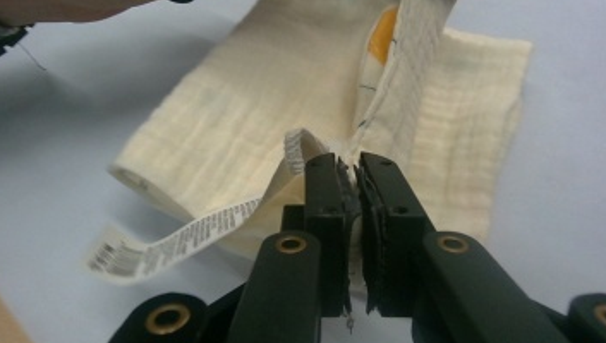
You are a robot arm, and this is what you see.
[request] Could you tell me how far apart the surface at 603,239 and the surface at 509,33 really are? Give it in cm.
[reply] 12.8 cm
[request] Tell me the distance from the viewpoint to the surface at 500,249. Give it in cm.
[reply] 14.0 cm
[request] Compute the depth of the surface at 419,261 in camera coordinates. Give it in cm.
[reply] 7.0 cm
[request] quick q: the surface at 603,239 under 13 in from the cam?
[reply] yep
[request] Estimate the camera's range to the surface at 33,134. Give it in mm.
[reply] 207 mm
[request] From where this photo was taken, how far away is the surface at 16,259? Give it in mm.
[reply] 167 mm
